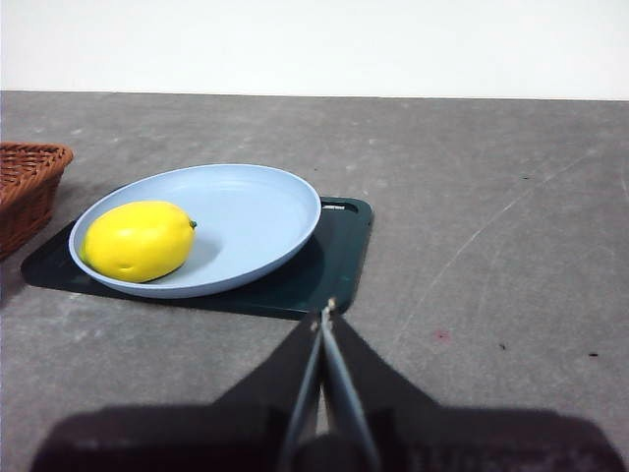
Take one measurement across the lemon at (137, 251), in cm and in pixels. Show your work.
Physical size ≈ 5.7 cm
Edge pixels: (137, 202), (137, 281)
Size in the image = 281 − 202 = 79 px
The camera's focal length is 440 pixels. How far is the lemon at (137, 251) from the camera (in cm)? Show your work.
Depth = focal length × physical size ÷ size in the image = 440 × 5.7 ÷ 79 = 31.7 cm
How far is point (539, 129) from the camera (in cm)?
58.1
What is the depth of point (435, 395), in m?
0.25
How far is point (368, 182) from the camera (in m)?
0.47
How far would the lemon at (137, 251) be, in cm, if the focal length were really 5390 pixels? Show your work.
Depth = focal length × physical size ÷ size in the image = 5390 × 5.7 ÷ 79 = 388.9 cm
